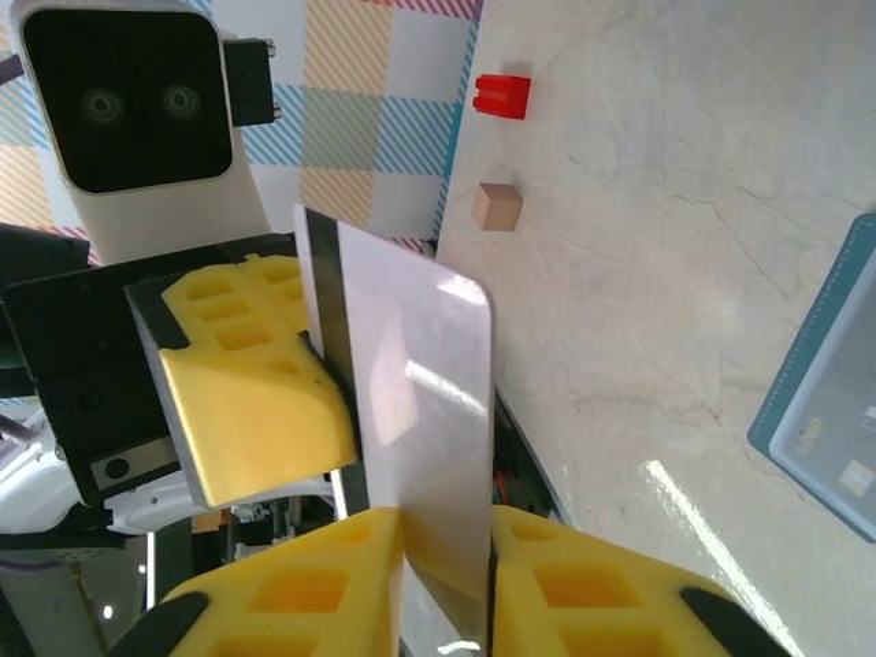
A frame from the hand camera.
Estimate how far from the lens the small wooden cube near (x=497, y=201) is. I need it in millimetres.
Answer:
I'd say 442 mm.
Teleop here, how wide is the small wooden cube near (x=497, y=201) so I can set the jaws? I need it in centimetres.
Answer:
Just about 3.9 cm.
